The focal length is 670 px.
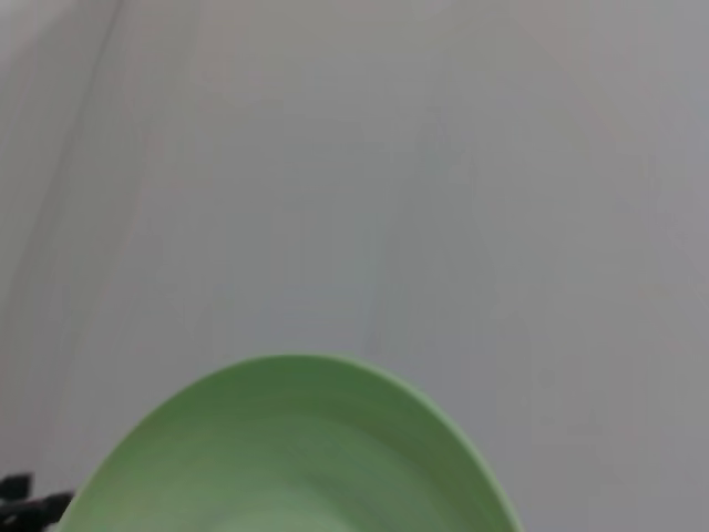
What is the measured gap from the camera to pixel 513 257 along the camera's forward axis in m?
0.42

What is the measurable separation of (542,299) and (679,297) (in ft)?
0.24

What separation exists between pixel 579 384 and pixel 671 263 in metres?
0.09

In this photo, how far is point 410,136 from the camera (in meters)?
0.46

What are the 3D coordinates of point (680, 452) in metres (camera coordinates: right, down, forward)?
(0.175, 0.102, 0.371)

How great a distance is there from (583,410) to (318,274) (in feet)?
0.65

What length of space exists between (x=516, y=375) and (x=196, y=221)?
0.884 ft

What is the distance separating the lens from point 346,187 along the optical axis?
1.530ft

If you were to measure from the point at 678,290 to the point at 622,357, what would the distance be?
1.90 inches

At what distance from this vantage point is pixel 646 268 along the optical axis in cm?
38.3

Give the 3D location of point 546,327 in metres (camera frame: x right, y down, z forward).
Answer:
(0.112, 0.036, 0.407)

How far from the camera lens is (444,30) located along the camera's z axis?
45.4cm

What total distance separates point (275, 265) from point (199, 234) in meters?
0.07

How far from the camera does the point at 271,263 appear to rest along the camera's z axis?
0.49 metres

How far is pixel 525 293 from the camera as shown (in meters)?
0.41

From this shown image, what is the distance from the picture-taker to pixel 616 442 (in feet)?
1.27

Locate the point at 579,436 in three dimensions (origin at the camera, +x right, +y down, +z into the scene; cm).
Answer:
(12.7, 9.9, 39.5)

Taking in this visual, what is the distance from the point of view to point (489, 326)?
423 mm
